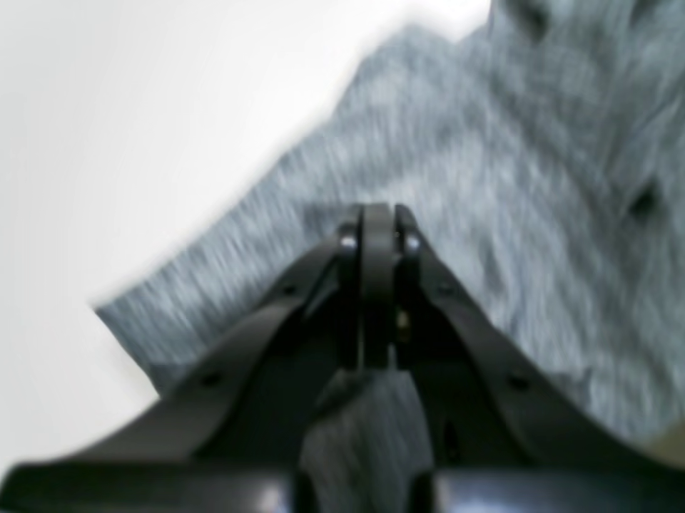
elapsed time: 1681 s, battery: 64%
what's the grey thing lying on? it's lying on a plain white surface.
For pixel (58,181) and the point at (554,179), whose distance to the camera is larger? Looks like pixel (58,181).
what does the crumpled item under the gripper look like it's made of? it looks like it's made of soft, heathered fabric.
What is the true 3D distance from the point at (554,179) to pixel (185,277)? Roughly 0.153 metres.
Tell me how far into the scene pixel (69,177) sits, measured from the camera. The depth is 0.198 metres.
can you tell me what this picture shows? a black gripper is held over a crumpled grey piece of fabric on a white surface.
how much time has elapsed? 1681 s
